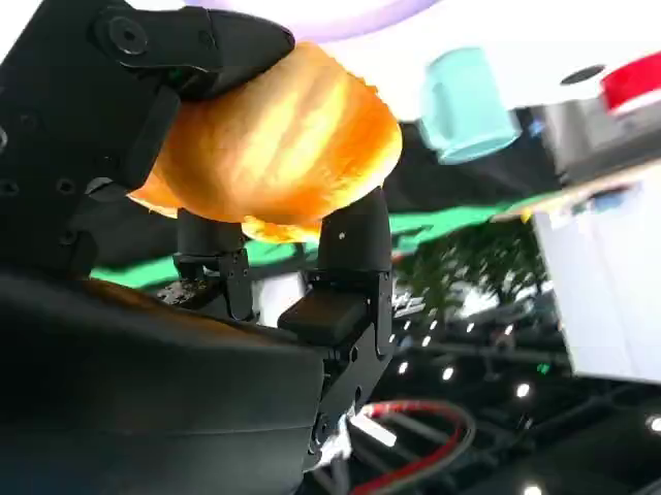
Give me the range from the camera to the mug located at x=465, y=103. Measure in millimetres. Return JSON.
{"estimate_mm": 401}
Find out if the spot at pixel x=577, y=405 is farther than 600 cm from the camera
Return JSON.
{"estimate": false}
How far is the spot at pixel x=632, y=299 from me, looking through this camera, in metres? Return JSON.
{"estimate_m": 2.117}
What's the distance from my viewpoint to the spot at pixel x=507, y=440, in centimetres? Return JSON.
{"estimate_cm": 374.1}
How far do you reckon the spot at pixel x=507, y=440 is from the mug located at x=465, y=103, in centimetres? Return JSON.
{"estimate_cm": 413.7}
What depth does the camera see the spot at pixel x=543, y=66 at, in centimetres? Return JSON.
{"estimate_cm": 49.2}
